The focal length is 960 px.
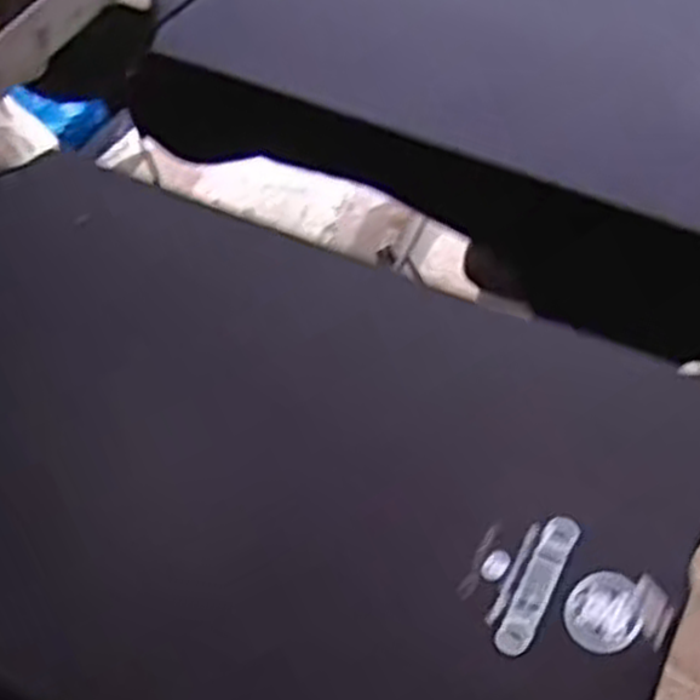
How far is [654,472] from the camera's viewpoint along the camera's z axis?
642mm

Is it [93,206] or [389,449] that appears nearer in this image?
[389,449]

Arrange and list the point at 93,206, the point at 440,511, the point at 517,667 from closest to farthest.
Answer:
the point at 517,667 → the point at 440,511 → the point at 93,206

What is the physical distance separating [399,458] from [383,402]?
0.163 feet

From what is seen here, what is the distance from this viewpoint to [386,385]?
757 mm

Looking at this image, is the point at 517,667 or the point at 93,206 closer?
the point at 517,667

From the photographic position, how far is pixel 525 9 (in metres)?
1.043

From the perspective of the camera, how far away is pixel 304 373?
78.5 cm

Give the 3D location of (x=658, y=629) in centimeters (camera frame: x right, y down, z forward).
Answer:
(18.7, 16.9, 55.6)

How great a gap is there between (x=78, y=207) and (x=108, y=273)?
2.38 inches

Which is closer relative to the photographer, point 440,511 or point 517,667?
point 517,667

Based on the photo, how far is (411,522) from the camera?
27.23 inches

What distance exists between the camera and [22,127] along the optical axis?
186.9 cm

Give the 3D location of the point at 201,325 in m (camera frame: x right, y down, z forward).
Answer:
(-0.121, -0.018, 0.821)

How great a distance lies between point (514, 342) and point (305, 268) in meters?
0.188

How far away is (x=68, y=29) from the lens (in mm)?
1015

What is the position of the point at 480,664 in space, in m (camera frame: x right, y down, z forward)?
(0.084, 0.203, 0.601)

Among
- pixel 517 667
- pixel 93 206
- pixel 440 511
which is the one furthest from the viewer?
pixel 93 206

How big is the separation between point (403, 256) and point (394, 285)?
2.923 feet

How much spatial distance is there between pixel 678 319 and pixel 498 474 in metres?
0.228

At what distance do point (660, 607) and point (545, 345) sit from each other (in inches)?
9.16

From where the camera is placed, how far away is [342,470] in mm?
738

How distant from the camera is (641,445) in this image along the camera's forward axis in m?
0.656
